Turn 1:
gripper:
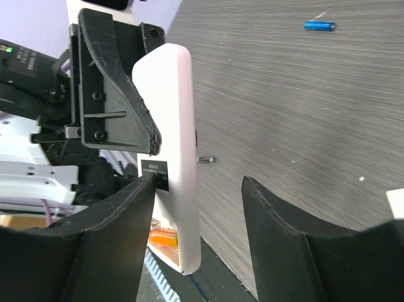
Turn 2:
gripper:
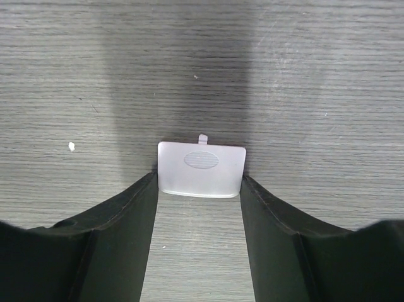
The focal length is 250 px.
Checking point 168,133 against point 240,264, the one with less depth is point 168,133.
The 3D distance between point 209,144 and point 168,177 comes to 3cm.
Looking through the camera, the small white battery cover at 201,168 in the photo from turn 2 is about 14cm away.
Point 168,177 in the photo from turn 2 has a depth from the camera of 14cm.
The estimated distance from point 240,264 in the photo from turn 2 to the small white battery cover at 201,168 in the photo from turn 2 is 10cm.
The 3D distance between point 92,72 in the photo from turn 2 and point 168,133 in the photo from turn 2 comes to 5cm.
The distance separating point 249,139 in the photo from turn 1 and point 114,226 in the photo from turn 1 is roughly 31cm.
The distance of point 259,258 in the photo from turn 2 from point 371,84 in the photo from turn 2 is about 10cm.
